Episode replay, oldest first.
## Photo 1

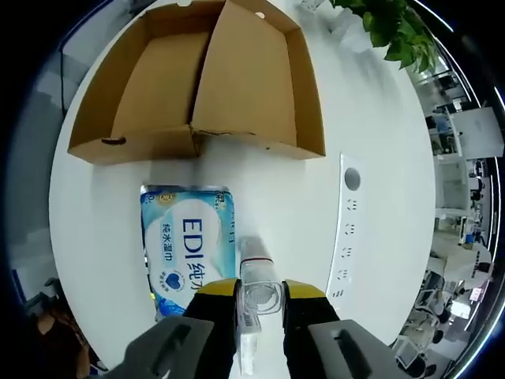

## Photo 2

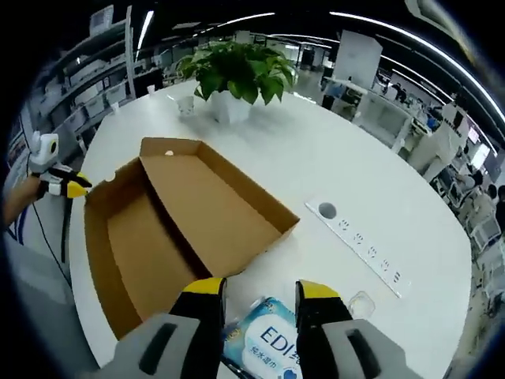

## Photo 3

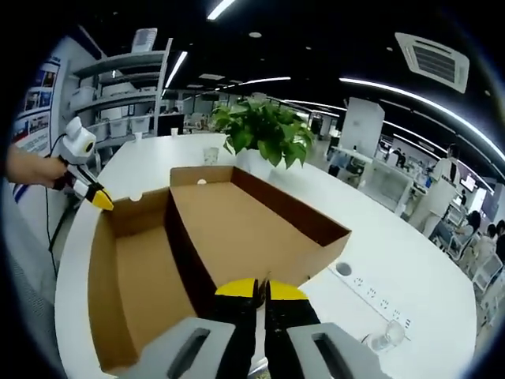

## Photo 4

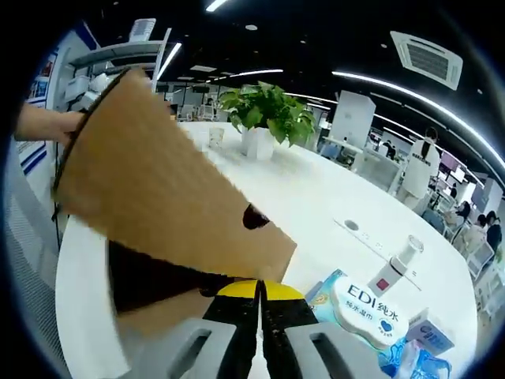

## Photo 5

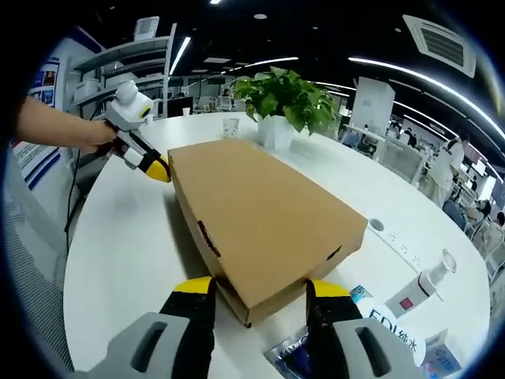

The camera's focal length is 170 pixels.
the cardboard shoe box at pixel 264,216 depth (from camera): 5.5 inches
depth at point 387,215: 13.1 inches
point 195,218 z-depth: 5.2 inches
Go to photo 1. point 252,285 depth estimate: 3.6 inches
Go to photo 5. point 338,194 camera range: 14.9 inches
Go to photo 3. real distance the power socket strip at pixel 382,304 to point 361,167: 164.5 inches
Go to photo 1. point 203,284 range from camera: 5.4 inches
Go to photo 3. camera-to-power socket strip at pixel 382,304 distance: 8.7 inches
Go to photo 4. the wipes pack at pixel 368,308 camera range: 4.4 inches
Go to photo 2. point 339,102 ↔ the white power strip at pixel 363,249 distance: 162.5 inches
